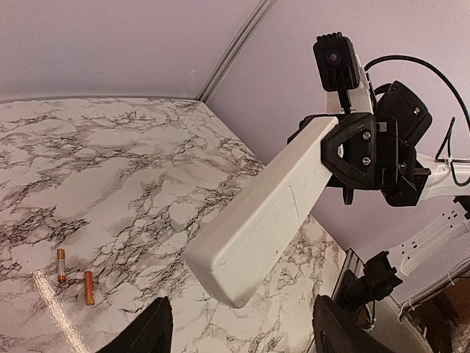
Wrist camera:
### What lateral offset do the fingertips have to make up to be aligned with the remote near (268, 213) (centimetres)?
1.2 cm to the right

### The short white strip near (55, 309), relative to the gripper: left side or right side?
left

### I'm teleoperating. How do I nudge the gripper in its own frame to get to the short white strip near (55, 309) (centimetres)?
21.2 cm to the left, 13.0 cm down, 6.3 cm forward

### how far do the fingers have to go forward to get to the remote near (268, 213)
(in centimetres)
3.1 cm

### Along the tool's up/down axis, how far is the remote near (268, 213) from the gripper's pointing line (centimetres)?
2.9 cm up

